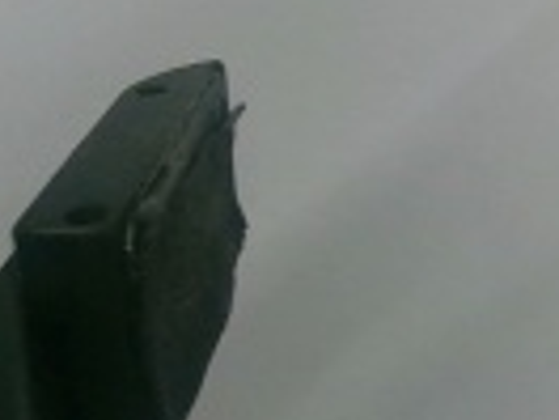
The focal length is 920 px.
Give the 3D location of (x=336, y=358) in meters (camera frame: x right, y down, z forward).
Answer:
(0.011, 0.027, 0.171)

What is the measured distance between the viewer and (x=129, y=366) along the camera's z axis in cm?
7.8

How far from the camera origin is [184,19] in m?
0.187

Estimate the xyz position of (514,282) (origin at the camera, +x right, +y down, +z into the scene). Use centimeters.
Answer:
(4.5, 1.4, 17.2)

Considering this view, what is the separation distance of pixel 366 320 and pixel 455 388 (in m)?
0.021

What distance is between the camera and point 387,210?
0.176 metres

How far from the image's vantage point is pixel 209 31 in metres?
0.186

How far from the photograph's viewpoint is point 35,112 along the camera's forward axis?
185 mm

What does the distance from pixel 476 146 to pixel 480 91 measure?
0.012m

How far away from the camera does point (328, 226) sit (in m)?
0.176

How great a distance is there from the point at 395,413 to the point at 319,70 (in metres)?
0.068

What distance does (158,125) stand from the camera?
9.3 centimetres

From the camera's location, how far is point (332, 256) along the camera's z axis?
0.575 feet

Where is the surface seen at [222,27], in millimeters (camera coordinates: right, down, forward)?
(-11, -37, 186)

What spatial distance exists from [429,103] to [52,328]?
11.7 centimetres

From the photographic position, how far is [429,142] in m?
0.179

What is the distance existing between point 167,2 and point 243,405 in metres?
0.080
